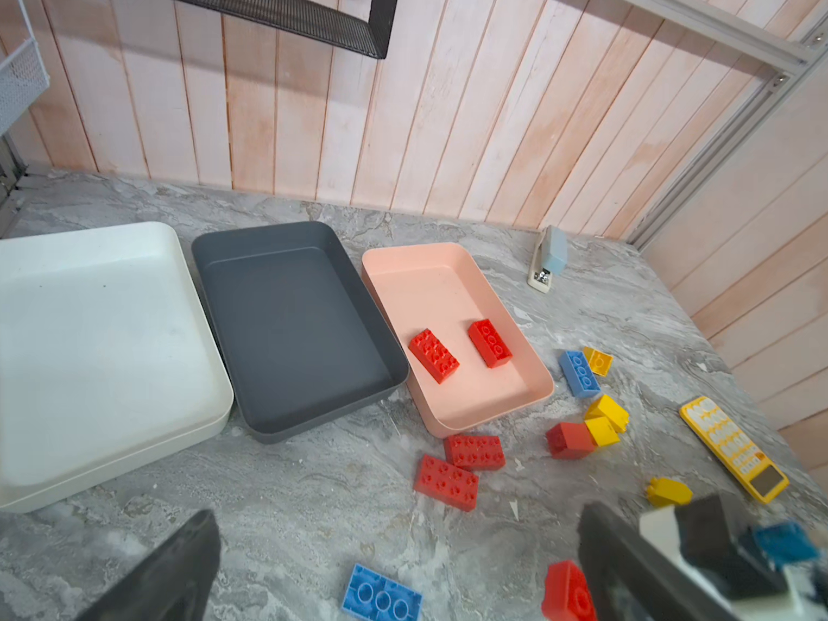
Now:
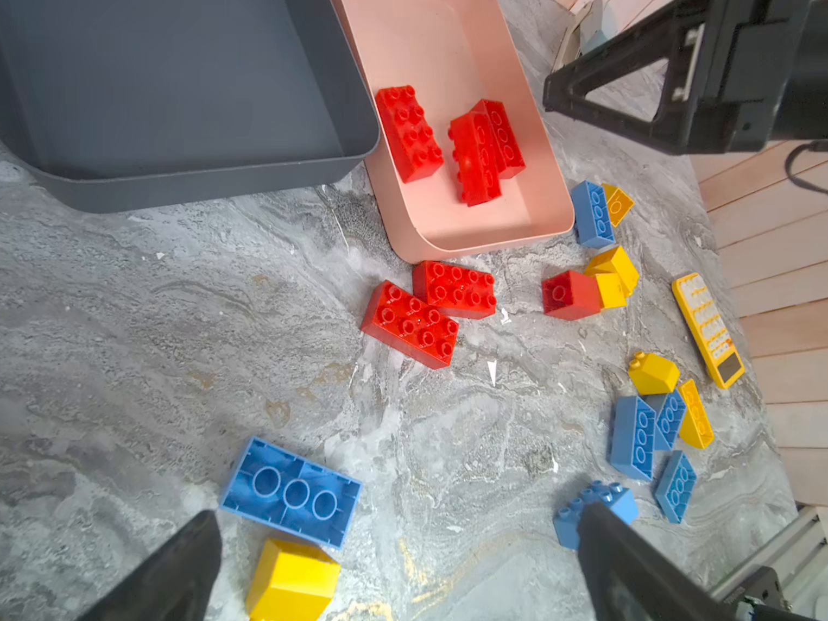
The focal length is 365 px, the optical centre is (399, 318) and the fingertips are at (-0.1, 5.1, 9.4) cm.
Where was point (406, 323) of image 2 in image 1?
[440, 481]
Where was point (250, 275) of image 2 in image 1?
[346, 464]
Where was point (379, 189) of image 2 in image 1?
[414, 395]
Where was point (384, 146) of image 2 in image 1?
[412, 371]
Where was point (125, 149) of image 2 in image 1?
[283, 406]
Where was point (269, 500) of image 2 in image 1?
[368, 606]
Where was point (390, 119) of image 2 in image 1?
[419, 350]
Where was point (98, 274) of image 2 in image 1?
[273, 476]
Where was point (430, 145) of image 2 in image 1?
[448, 358]
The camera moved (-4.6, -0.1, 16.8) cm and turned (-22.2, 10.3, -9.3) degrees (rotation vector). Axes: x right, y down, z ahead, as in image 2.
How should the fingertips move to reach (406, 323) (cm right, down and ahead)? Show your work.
Match in image 1: (440, 481)
Lens distortion: small, but non-square pixels can throw off triangulation
Depth ≈ 24.1 cm
Right of the camera = (x − centre x) × depth / focal length = (406 − 399) × 24.1 / 365 = 0.5 cm
Down from the camera = (y − centre y) × depth / focal length = (323 − 318) × 24.1 / 365 = 0.3 cm
From the fingertips = (right, down, depth) − fingertips = (0.5, 0.3, 24.1) − (-0.1, 5.1, 9.4) = (0.6, -4.8, 14.7) cm
Between the fingers? no
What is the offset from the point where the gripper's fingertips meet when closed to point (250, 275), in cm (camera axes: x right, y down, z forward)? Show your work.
Match in image 1: (346, 464)
Lens distortion: small, but non-square pixels can throw off triangulation
Depth ≈ 21.8 cm
Right of the camera ≈ -8.9 cm
Down from the camera ≈ -2.4 cm
From the fingertips = (right, down, depth) − fingertips = (-8.9, -2.4, 21.8) − (-0.1, 5.1, 9.4) = (-8.8, -7.5, 12.4) cm
Between the fingers? no
